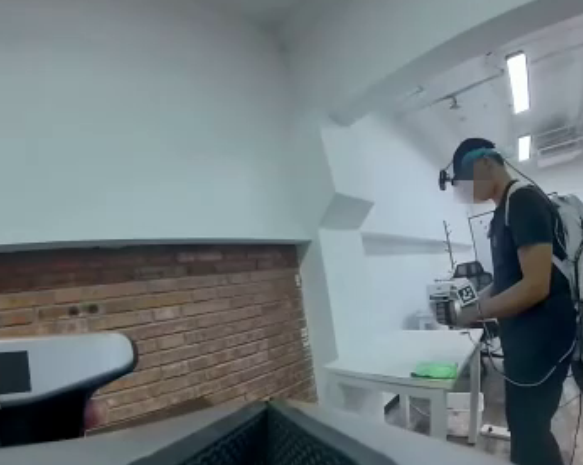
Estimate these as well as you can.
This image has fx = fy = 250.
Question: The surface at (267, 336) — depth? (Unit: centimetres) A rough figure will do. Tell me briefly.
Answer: The surface at (267, 336) lies at roughly 117 cm from the camera.

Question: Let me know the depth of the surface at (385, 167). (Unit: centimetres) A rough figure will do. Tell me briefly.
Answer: From where the picture was taken, the surface at (385, 167) is about 231 cm away.

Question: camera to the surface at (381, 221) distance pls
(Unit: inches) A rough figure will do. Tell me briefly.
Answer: The estimated depth of the surface at (381, 221) from the camera is 77 in.

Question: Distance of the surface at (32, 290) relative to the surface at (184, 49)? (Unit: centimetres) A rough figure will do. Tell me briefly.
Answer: Taking depth into account, the surface at (184, 49) and the surface at (32, 290) are 130 cm apart.

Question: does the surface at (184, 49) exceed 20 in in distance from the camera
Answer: Yes.

